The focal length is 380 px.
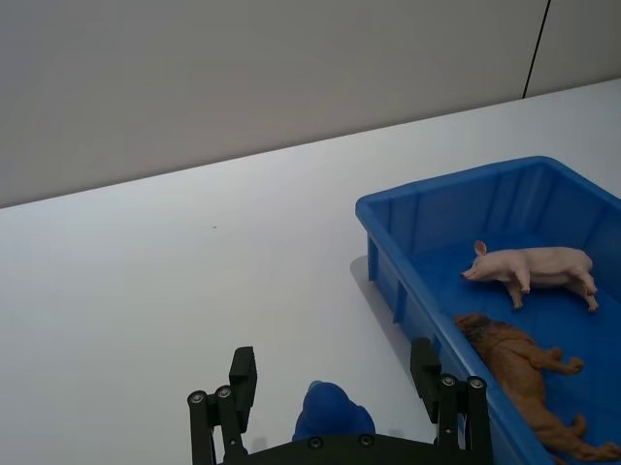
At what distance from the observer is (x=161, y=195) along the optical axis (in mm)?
432

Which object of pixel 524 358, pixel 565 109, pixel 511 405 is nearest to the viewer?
pixel 511 405

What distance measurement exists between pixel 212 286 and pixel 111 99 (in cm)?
25.3

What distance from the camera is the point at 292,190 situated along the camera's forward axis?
426mm

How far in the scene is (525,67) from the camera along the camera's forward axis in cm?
56.9

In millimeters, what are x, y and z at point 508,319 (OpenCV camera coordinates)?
(142, 67, 275)

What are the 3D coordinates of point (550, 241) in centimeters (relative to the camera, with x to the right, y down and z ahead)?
(20.5, 1.3, 32.6)

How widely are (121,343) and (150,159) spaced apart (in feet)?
0.847

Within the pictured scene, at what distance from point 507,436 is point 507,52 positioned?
55.3 centimetres

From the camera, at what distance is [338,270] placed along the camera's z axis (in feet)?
1.086

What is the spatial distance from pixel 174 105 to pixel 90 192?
0.465ft

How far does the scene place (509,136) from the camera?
0.495 m

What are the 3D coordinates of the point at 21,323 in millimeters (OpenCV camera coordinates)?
(-232, 77, 302)

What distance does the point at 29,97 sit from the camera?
39.2 centimetres

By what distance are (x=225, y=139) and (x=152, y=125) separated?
87 mm

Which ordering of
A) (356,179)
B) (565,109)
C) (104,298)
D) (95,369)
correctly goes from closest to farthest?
(95,369), (104,298), (356,179), (565,109)

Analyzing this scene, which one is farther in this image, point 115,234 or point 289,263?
point 115,234

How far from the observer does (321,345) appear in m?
0.276

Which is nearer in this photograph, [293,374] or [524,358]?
[524,358]

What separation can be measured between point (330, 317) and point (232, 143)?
11.44 inches

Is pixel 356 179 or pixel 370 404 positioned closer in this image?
pixel 370 404

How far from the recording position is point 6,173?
426mm

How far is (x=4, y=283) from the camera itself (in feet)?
1.103
